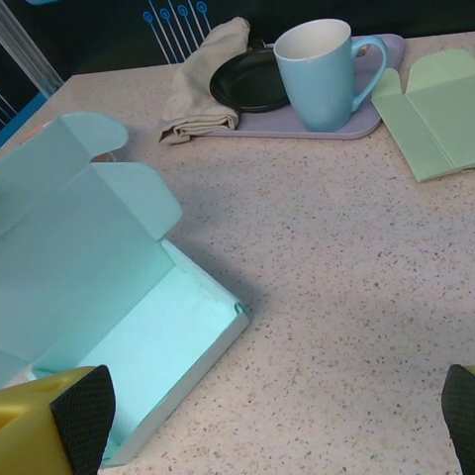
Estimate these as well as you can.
Question: Does the light-blue mug measure less than 47 mm from side to side? Reply YES or NO.
Answer: NO.

Question: Let me know the depth of the black plate. [millimeters]
Answer: 560 mm.

Question: The lilac tray or the box at [69, 281]: which one is farther away from the camera?
Answer: The lilac tray.

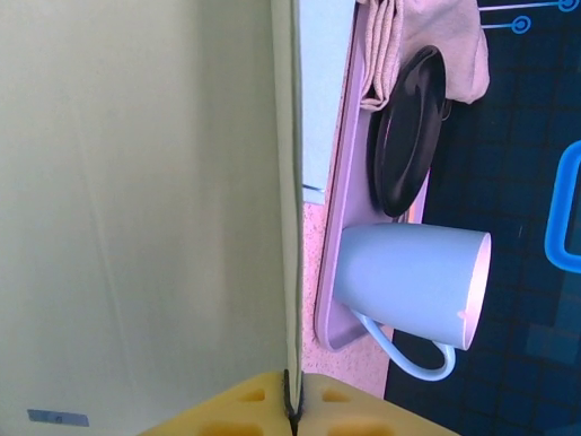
Question: Does the mug measure less than 47 mm from side to side? Reply YES or NO.
Answer: NO.

Question: Let me know the depth of the mug. [millimeters]
Answer: 296 mm.

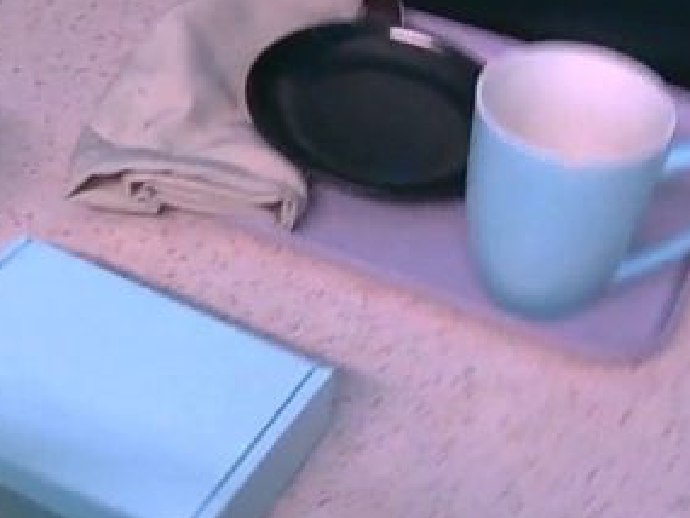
Question: Let me know the depth of the tray. [millimeters]
Answer: 472 mm.

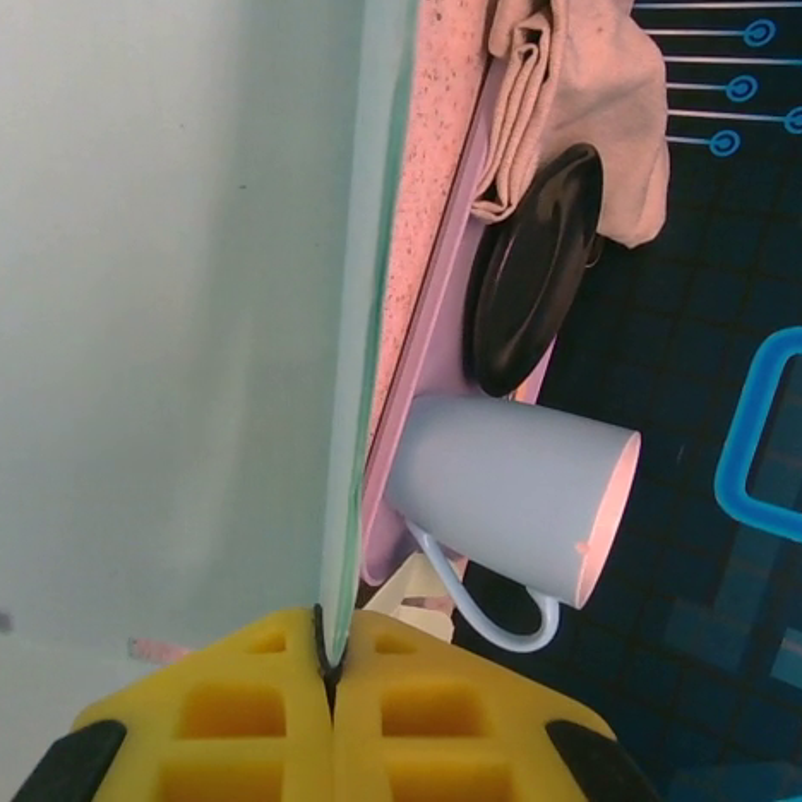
Question: Let me know the depth of the mug. [millimeters]
Answer: 283 mm.

